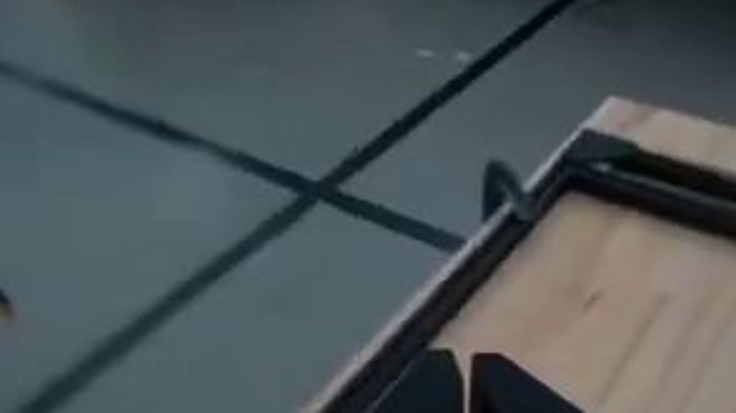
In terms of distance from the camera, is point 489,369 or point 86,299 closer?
point 489,369

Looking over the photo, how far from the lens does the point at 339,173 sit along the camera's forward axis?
94.65 inches

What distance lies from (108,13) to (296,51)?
958 millimetres

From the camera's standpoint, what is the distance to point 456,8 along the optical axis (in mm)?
3299

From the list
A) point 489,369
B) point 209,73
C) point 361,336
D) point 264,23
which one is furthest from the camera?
point 264,23

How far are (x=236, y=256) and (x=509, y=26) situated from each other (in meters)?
1.574

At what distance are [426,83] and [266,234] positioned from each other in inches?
36.38

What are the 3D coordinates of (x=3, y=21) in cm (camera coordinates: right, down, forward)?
(-152.1, -77.0, 350.3)

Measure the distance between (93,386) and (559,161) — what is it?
132.9 centimetres

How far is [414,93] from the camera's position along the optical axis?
276.6 centimetres

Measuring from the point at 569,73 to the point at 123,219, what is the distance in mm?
1541

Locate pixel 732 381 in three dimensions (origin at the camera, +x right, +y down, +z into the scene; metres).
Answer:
(0.261, 0.125, 0.561)

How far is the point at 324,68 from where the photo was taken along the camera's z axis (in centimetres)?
295.6

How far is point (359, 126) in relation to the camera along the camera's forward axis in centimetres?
260.5

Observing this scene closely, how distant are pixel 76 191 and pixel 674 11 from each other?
225.1 centimetres

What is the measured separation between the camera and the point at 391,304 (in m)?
1.912

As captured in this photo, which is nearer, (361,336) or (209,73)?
(361,336)

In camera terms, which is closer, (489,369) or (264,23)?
(489,369)

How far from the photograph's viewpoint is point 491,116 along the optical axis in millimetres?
2599

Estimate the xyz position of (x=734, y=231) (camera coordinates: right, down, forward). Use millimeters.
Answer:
(319, 22, 689)

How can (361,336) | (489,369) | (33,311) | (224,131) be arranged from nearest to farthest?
(489,369), (361,336), (33,311), (224,131)

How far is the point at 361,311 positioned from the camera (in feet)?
6.237

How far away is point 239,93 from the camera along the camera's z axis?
2855 mm
